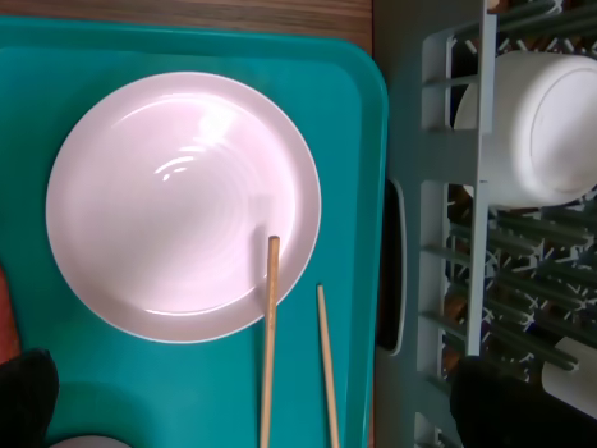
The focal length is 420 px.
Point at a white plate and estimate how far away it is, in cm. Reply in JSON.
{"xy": [184, 179], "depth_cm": 29.6}
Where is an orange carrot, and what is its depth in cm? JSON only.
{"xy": [0, 333], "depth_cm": 26.5}
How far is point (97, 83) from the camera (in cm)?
27.0
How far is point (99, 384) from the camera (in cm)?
30.8
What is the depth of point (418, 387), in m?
0.328
